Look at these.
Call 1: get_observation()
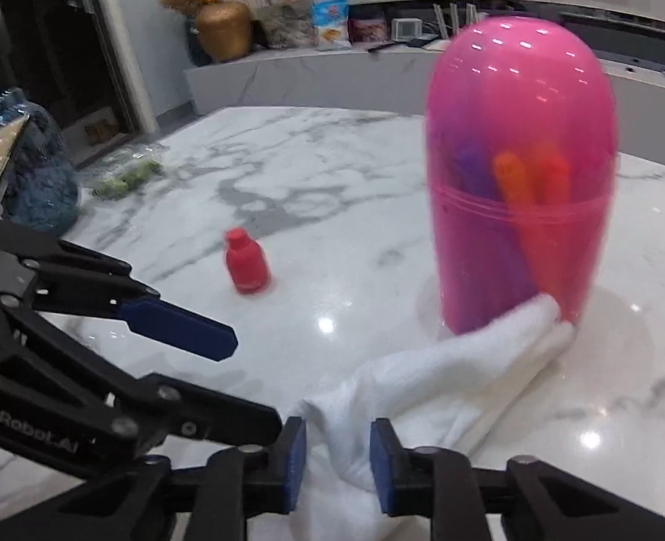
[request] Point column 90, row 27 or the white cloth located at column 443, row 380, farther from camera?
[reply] point column 90, row 27
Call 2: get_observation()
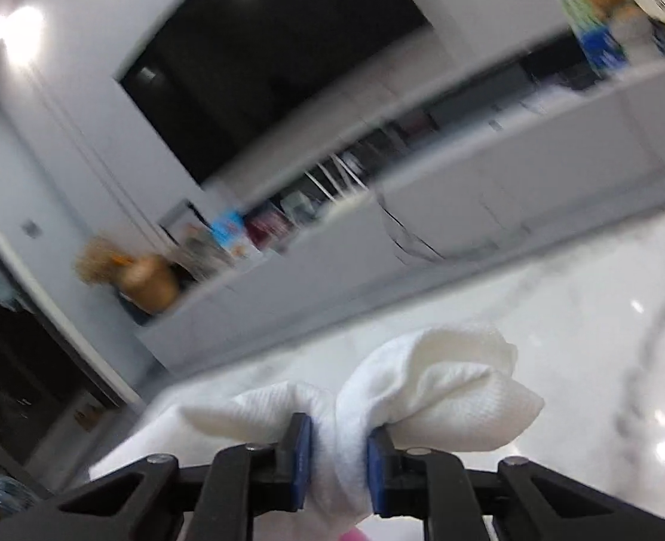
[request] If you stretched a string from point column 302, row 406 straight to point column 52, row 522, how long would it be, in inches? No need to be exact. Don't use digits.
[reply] three inches
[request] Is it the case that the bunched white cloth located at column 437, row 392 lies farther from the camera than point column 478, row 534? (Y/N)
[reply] Y
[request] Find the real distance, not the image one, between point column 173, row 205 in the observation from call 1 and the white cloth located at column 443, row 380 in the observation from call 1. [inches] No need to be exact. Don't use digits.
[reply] fifteen inches
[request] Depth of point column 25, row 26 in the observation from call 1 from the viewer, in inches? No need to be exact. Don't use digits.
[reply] eighty-four inches
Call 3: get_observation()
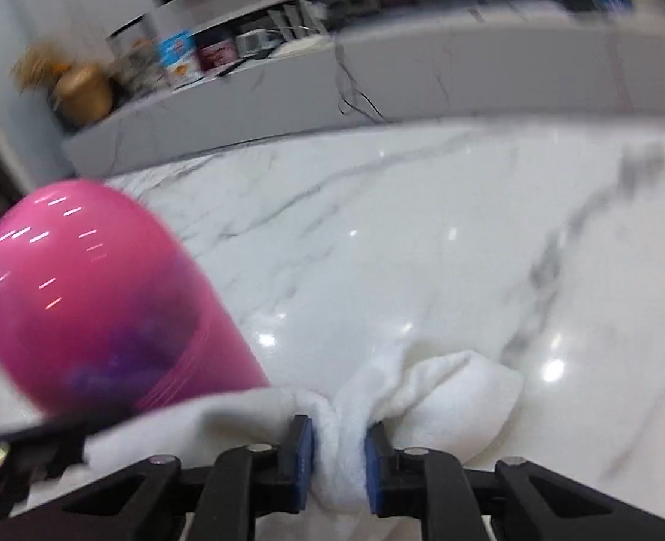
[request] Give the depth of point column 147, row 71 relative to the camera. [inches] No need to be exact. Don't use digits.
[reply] seventy-five inches
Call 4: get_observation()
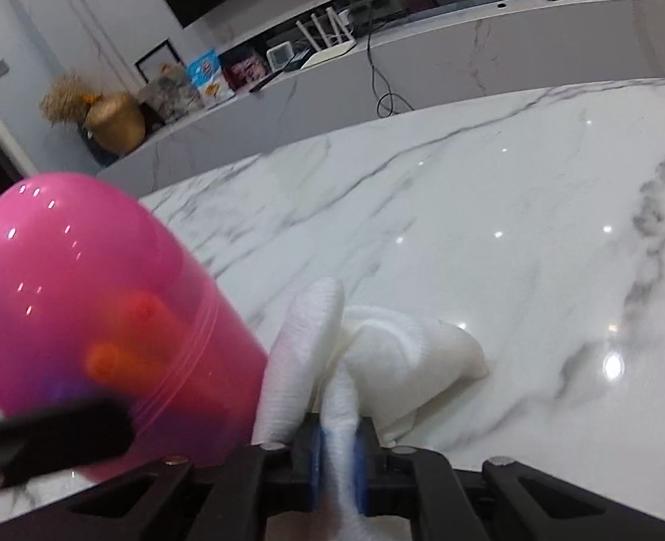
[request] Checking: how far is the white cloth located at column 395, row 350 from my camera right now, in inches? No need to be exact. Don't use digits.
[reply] six inches
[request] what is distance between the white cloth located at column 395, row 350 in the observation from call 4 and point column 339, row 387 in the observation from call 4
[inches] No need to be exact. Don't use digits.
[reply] one inch
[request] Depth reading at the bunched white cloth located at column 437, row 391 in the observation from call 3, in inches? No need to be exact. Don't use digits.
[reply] five inches
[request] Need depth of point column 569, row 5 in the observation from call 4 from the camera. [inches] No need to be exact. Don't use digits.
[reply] thirty-eight inches
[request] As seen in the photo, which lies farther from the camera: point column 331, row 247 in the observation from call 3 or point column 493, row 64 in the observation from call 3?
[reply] point column 493, row 64 in the observation from call 3
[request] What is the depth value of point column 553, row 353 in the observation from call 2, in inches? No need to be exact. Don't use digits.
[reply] eleven inches
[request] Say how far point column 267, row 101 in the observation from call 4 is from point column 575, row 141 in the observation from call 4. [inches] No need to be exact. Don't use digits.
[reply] fifty-nine inches
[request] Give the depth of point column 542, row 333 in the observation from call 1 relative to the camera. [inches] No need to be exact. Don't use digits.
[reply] seven inches
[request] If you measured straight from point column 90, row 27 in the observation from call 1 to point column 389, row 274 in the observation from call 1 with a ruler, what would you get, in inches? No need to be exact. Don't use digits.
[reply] one hundred nineteen inches
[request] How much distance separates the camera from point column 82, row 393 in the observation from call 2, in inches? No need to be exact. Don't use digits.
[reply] one hundred nine inches
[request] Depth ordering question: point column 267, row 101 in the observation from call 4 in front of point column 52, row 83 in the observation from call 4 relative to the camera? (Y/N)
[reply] Y
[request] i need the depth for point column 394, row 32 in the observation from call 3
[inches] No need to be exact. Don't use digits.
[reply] fifty inches
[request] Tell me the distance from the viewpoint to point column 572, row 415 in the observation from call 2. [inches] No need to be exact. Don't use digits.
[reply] nine inches
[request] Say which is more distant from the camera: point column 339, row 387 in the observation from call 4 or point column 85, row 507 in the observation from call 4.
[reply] point column 339, row 387 in the observation from call 4
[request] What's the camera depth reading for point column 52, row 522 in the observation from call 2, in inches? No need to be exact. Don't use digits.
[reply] two inches
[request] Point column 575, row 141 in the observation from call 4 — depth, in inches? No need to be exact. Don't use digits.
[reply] eleven inches
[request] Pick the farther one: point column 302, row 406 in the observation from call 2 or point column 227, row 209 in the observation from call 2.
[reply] point column 227, row 209 in the observation from call 2
